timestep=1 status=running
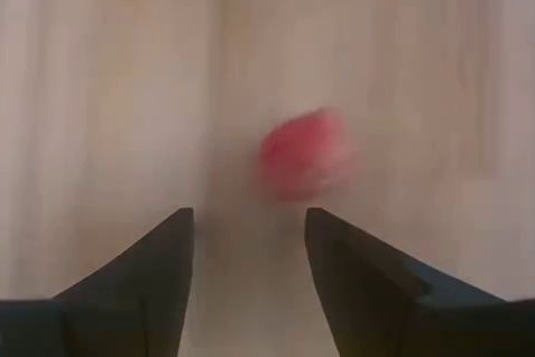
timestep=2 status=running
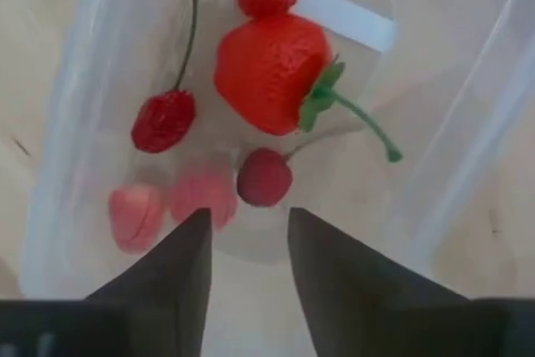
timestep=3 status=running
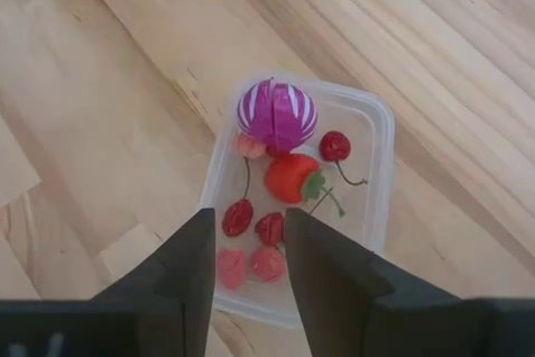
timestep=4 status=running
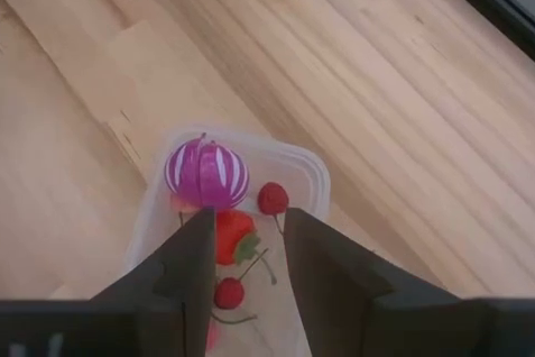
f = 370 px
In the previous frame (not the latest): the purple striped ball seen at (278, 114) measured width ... 5.5 cm.
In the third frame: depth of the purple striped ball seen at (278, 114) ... 23.9 cm.
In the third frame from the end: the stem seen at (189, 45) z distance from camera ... 14.8 cm.
